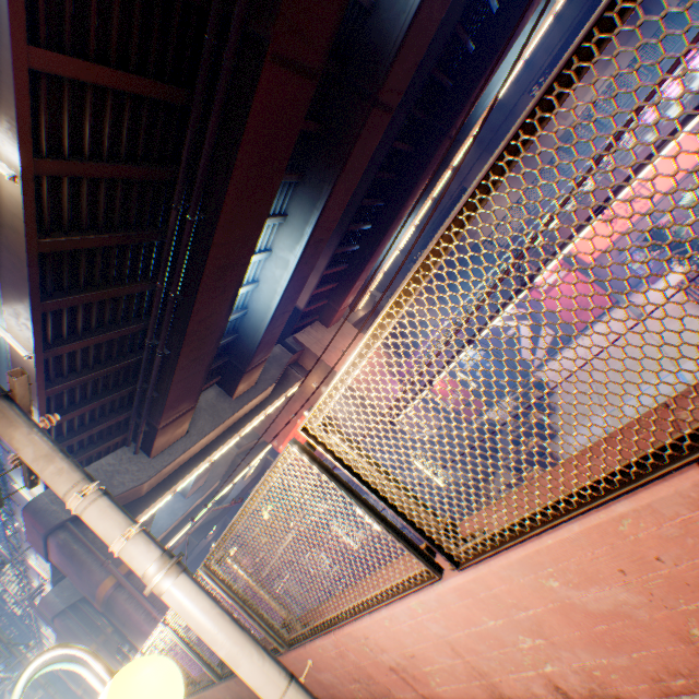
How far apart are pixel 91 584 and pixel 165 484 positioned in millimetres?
4529

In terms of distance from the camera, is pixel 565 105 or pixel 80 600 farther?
pixel 565 105

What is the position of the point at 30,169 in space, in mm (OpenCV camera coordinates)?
(-5806, -3265, 6352)

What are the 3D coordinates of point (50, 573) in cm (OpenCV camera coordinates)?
(-1756, 1319, 2055)

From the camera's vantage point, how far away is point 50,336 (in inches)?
376

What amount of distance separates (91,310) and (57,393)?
9.87ft

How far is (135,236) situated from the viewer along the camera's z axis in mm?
9016

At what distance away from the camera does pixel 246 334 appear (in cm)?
1812

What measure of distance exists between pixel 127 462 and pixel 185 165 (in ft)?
44.1

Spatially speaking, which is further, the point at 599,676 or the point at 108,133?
the point at 108,133

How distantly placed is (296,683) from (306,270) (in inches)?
609

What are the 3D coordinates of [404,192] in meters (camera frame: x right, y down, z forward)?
(3.56, -10.12, 22.58)

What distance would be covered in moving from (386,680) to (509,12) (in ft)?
82.4

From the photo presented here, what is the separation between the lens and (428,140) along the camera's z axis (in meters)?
20.8

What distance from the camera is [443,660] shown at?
2.41m

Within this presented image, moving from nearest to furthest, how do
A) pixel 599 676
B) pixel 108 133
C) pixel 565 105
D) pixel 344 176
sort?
1. pixel 599 676
2. pixel 108 133
3. pixel 344 176
4. pixel 565 105

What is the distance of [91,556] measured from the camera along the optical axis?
44.1 ft

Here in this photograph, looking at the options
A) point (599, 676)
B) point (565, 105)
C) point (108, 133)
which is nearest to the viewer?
point (599, 676)

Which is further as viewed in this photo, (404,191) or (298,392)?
(298,392)

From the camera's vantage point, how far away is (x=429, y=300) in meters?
46.9

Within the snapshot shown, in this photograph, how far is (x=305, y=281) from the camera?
17.4 m

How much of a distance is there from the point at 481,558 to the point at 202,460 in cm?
1975

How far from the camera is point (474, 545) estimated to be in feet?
5.99
